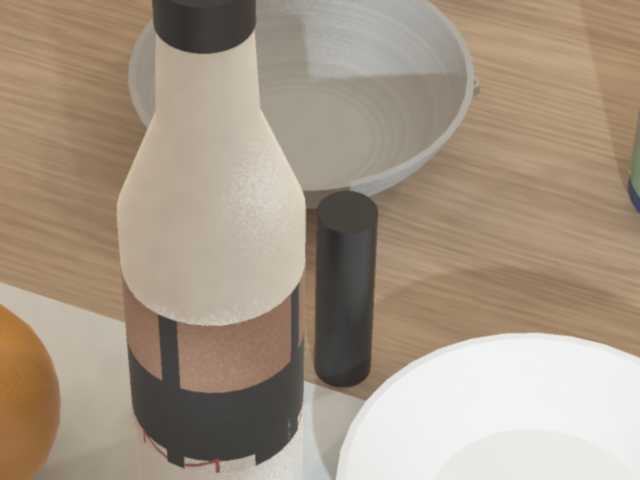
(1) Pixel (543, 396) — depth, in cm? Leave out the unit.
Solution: 76
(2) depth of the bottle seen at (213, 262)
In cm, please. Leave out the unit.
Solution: 62
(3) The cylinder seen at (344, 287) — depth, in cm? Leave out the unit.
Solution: 73
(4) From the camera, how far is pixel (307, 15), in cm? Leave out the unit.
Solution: 89
